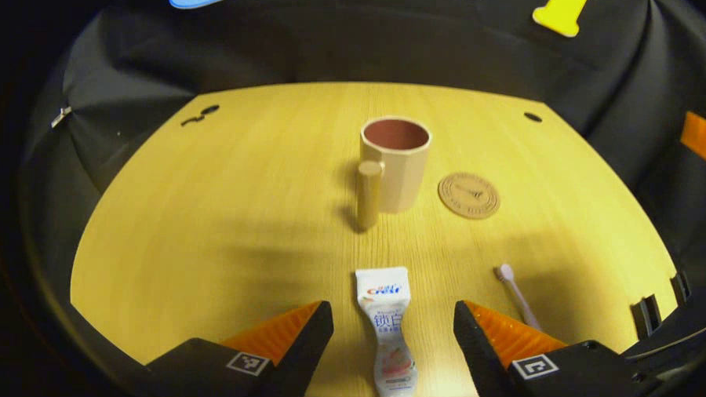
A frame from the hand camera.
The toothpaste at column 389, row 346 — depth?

From where the picture was taken, the toothpaste at column 389, row 346 is about 185mm away.

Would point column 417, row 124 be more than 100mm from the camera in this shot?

yes

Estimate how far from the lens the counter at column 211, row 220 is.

The camera is separated from the counter at column 211, row 220 by 308mm.

